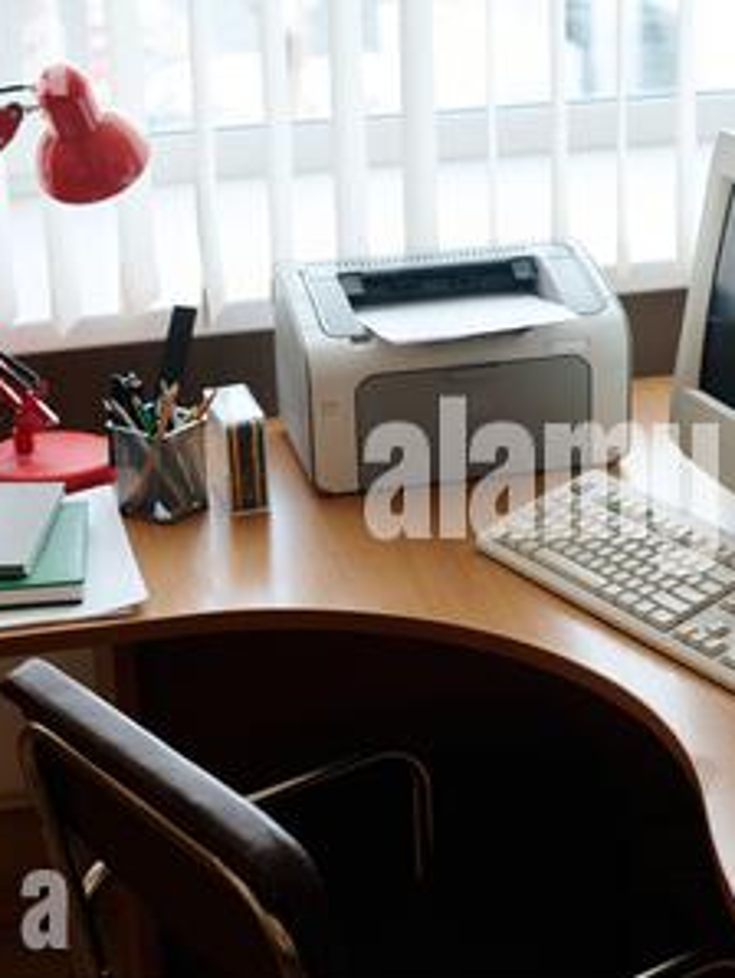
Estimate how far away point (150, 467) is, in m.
2.160
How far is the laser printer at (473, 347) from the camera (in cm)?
225.0
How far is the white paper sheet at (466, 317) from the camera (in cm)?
226.4
